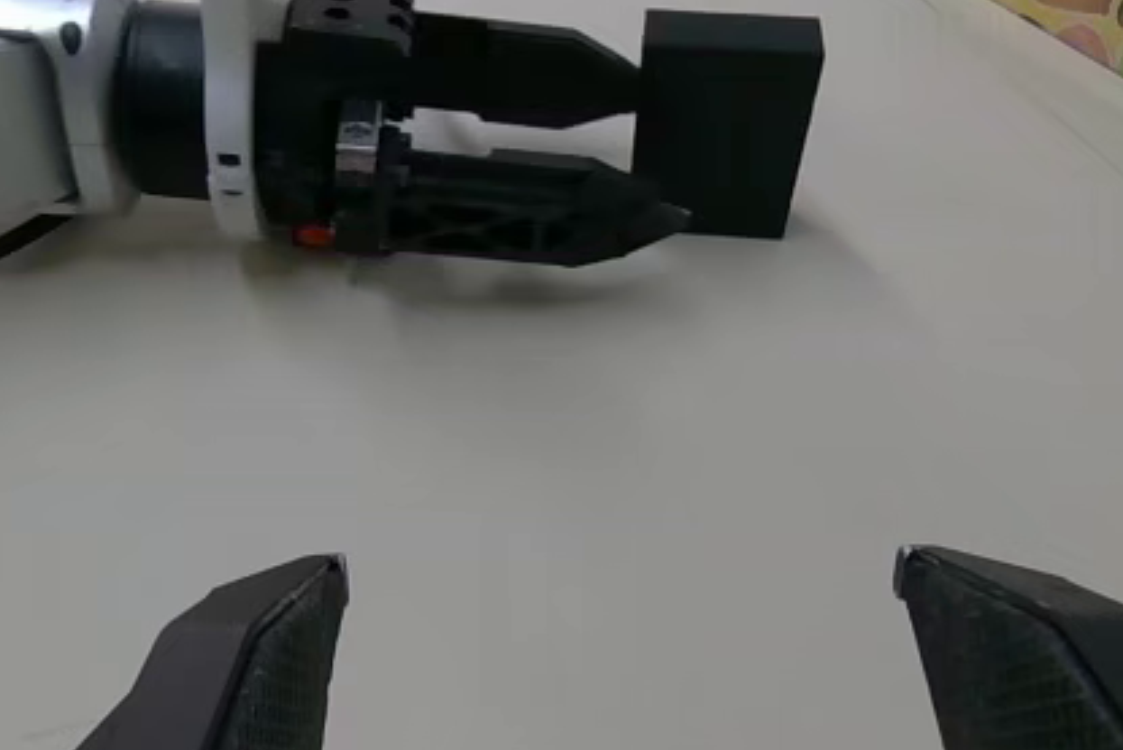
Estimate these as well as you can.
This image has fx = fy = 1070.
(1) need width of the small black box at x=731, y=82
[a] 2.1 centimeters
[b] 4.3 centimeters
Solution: b
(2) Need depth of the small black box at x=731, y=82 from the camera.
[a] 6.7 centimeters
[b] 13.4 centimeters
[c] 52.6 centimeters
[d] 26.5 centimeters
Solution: d
